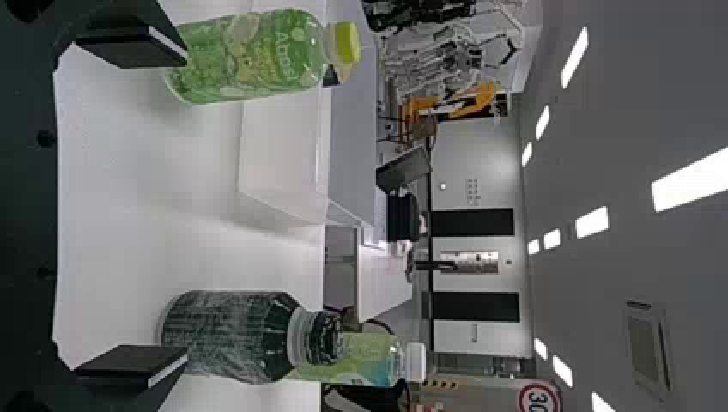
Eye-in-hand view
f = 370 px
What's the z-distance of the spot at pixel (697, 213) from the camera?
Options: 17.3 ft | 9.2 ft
9.2 ft
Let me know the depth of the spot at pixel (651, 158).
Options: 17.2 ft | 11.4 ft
11.4 ft
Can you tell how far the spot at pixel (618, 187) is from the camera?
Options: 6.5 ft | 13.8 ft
13.8 ft
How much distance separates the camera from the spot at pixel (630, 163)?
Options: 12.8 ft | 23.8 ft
12.8 ft
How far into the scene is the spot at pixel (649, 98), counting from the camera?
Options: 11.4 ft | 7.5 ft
11.4 ft
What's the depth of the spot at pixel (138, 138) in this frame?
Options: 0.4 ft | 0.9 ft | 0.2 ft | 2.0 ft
0.9 ft
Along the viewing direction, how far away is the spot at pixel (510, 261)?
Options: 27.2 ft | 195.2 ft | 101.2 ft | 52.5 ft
27.2 ft
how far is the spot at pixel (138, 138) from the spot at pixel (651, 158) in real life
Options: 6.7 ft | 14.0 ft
14.0 ft
